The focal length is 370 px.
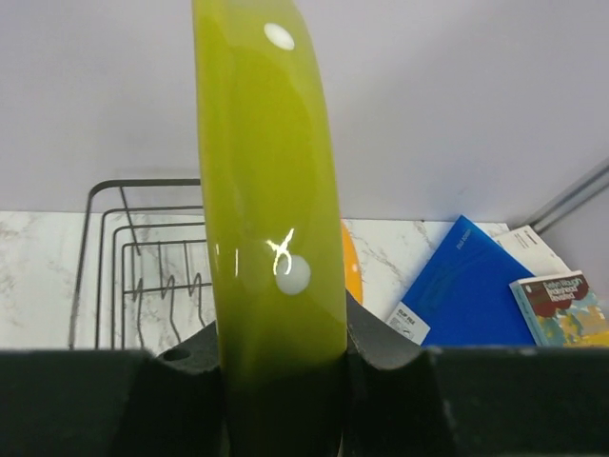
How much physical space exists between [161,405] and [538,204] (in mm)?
756

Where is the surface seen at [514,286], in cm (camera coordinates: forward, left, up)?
(57.1, -32.7, -8.8)

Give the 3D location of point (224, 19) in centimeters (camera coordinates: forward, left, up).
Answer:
(6.7, 1.4, 3.8)

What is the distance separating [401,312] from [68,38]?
466 mm

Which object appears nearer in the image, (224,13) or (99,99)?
(224,13)

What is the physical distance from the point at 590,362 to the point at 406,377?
0.056 feet

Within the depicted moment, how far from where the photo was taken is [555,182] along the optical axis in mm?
602

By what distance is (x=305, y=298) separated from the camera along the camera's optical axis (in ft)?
0.222

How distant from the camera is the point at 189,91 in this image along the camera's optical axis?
1.153 ft

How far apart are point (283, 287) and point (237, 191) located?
1.8 centimetres

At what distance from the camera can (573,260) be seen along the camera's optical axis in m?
0.647

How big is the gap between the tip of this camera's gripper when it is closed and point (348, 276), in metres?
0.161

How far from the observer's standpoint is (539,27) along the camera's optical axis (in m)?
0.351

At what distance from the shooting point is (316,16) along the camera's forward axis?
0.309 metres

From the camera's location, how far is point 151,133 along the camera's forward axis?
1.269 ft

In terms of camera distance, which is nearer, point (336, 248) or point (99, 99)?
point (336, 248)

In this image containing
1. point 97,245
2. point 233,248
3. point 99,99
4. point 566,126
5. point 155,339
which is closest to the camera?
point 233,248

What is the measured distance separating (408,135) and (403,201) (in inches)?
5.71

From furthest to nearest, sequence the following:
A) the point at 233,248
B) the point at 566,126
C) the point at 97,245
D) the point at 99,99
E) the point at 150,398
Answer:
the point at 566,126
the point at 97,245
the point at 99,99
the point at 233,248
the point at 150,398

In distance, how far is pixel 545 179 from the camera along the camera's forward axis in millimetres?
589

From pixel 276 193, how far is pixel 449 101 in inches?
16.17

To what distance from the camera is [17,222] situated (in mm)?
444

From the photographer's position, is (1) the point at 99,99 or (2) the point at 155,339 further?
(2) the point at 155,339

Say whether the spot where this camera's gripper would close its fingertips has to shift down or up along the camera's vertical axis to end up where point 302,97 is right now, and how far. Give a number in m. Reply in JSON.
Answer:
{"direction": "up", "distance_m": 0.046}

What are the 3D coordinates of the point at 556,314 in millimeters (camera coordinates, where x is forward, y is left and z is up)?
(549, -377, -127)

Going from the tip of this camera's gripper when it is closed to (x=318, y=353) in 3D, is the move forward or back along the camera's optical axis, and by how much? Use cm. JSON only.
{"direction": "back", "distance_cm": 7.9}

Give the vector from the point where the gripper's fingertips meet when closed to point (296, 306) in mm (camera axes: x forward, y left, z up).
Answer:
(-82, -1, 7)
